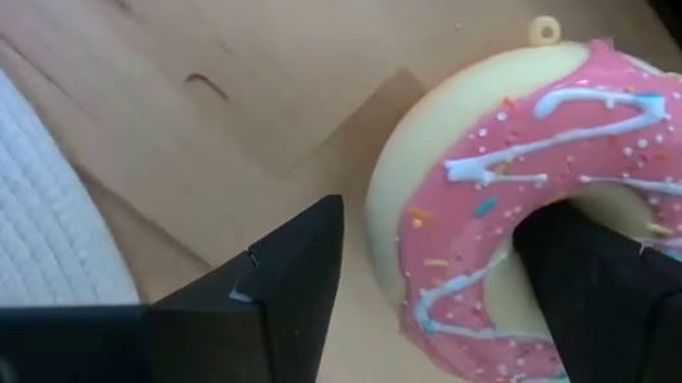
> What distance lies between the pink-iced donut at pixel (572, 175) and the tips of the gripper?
1.6 in
